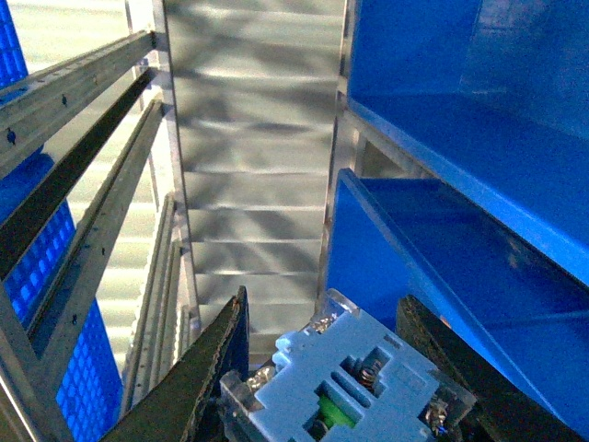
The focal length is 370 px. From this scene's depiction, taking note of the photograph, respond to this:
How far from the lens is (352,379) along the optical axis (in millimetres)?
68

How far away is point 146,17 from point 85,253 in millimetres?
802

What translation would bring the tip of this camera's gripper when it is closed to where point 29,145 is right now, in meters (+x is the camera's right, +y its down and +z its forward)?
(-0.225, -0.089, 0.198)

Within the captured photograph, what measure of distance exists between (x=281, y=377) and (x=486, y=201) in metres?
0.250

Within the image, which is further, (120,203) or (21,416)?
(120,203)

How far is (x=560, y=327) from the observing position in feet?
0.996

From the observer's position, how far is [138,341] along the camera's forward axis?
72.5cm

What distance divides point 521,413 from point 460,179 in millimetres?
264

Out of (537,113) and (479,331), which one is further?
(537,113)

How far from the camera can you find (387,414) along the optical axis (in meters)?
0.063

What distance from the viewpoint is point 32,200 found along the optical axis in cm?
34.2

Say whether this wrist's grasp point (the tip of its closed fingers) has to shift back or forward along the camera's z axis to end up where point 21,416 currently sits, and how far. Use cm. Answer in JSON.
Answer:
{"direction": "forward", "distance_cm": 12.1}

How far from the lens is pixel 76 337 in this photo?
0.359 meters

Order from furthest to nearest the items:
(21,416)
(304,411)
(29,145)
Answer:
(29,145) > (21,416) > (304,411)

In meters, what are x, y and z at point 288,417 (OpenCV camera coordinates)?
(-0.001, 0.033, 0.062)

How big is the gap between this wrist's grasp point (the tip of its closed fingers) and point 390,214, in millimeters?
402

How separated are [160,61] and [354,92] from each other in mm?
684

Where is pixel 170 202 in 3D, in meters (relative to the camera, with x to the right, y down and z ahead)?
(-0.410, -0.078, 1.214)

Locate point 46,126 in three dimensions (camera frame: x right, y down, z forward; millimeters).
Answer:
(-225, -90, 329)

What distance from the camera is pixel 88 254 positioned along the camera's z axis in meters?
0.417

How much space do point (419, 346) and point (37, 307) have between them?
373 mm

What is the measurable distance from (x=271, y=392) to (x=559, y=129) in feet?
1.526

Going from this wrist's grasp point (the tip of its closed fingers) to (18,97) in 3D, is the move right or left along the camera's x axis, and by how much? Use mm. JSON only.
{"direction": "left", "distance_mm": 231}

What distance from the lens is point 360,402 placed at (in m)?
0.067

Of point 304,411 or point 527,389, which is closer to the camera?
point 304,411

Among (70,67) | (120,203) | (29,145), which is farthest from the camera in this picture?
(120,203)

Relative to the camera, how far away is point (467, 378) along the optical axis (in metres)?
0.067
